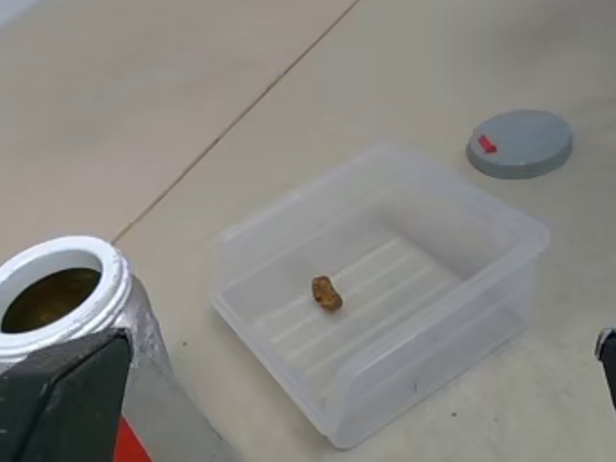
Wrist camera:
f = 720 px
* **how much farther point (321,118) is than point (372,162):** 2.3 inches
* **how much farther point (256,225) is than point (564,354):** 4.1 inches
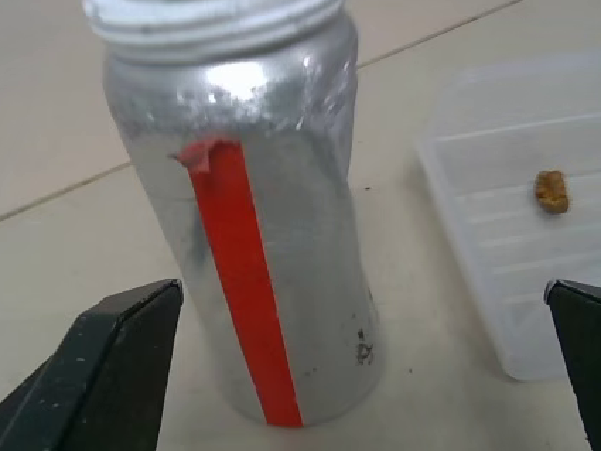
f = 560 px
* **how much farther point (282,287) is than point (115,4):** 1.0 inches
